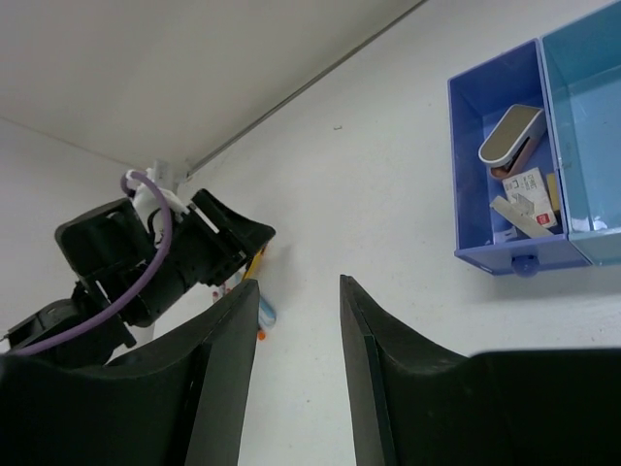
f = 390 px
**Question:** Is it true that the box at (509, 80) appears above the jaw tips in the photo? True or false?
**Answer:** true

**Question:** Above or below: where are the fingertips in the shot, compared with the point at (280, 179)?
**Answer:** below

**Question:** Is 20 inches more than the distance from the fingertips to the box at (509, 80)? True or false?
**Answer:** true

